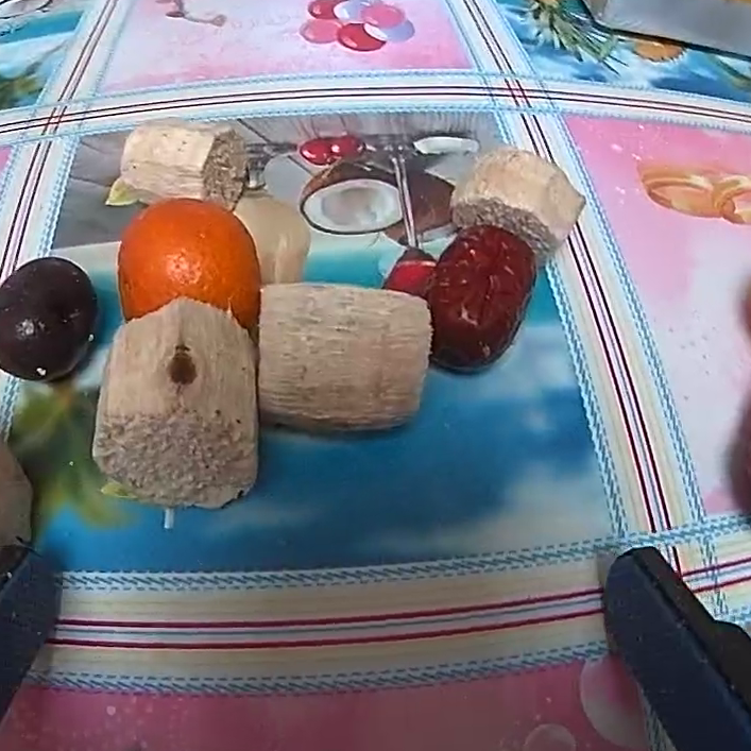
Input: Of the two ends of the x-interval covering the red date and the dark round fruit @ (40, 331), which, right or left, is set by the dark round fruit @ (40, 331)?
A) right
B) left
Output: B
Input: If I want to set a napkin beside the orange mandarin @ (189, 262) on the side away from the red date, which side of the orange mandarin @ (189, 262) is that in the image, left or right?
A) right
B) left
Output: B
Input: Which direction, right or left, would the dark round fruit @ (40, 331) need to go to end up on the other side of the orange mandarin @ (189, 262) as seen by the camera?
A) right
B) left
Output: A
